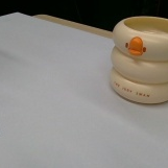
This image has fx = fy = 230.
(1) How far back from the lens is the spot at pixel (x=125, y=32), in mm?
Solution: 277 mm.
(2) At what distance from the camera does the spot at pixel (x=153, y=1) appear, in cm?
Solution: 183.5 cm.
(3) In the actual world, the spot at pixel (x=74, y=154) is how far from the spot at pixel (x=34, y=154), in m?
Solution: 0.041 m.
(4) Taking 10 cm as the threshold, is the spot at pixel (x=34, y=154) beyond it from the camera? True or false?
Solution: True.
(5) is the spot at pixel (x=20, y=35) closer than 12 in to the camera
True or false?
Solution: False.
